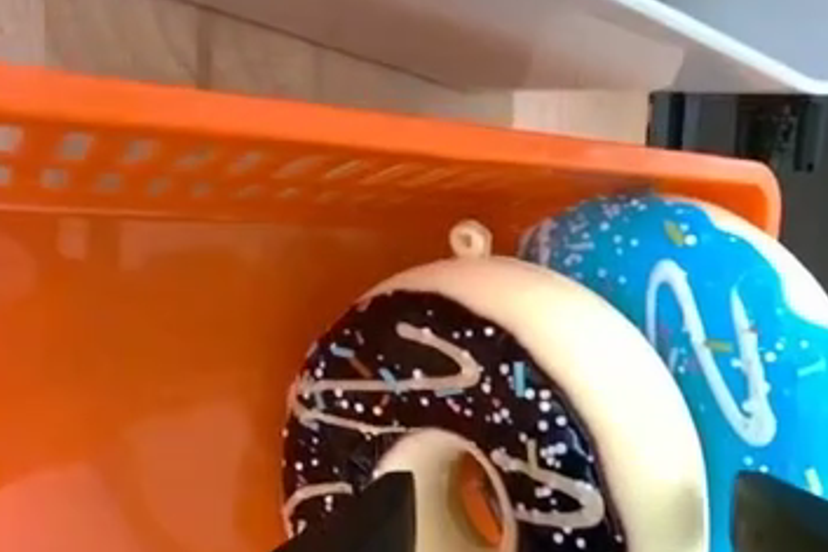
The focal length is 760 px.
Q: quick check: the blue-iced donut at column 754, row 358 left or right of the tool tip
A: right
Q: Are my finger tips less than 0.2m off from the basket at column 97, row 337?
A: yes
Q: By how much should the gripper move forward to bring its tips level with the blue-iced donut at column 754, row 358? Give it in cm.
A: 1.1
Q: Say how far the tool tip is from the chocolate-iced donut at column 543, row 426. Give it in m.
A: 0.013
